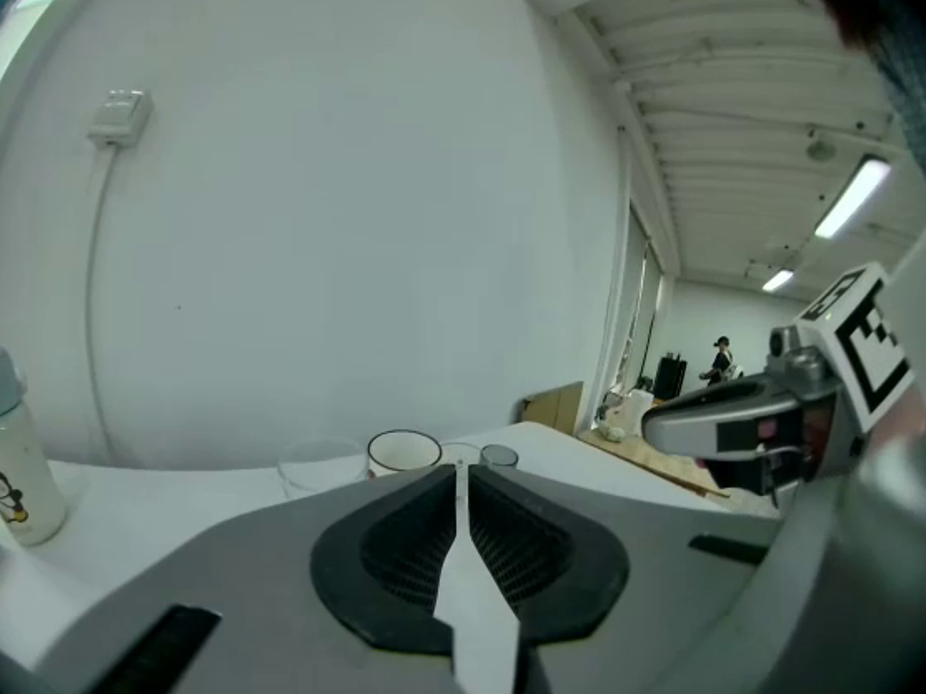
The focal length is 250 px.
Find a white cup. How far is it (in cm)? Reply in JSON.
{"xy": [403, 455], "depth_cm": 26.0}
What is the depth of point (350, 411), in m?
0.476
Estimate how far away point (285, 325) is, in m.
0.372
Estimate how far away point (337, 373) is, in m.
0.446
